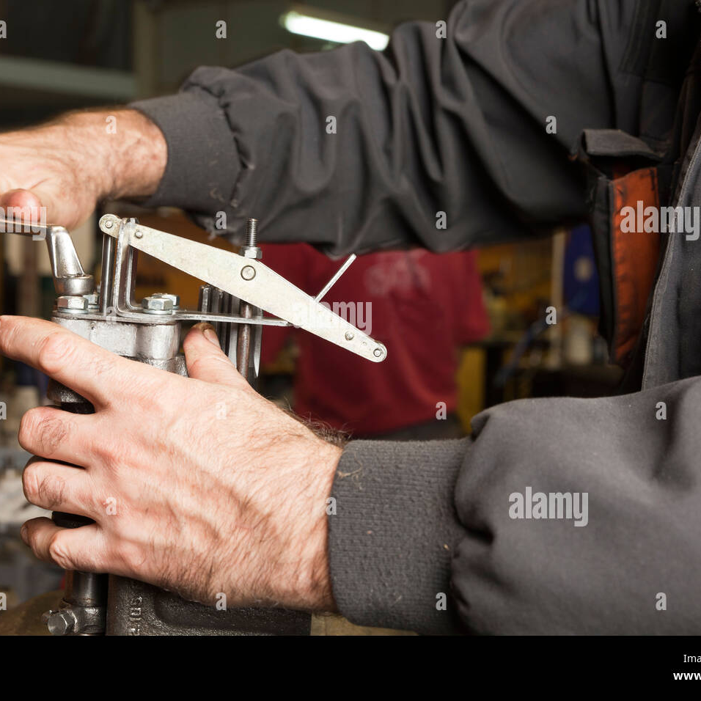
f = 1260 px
- Distance of the metal bracket from the lens? Give it in cm. No need to be exact. Say it as you would aloud.
- fifty-seven centimetres
- I want to know how far the ribbed cuff seen at [395, 534] is from the camera. Give it in cm. No need to be exact. Say it as you would aloud.
- fifty centimetres
- How far away does the spot at [211, 487] sit from the point where this was shot? Give it in cm. No need to be exact. Say it as you would aloud.
- fifty-two centimetres
- Camera-to-spot at [200, 144] range? Give it in cm. No need to be exact. Say it as you would aloud.
- seventy centimetres
- I wonder if the spot at [331, 504] is further away from the camera than the spot at [84, 128].
- no
- Compute the norm of the vector from the metal bracket seen at [243, 283] to the ribbed cuff seen at [395, 534]. Give it in cm. No need to be exact. Say it as you would aloud.
- fourteen centimetres
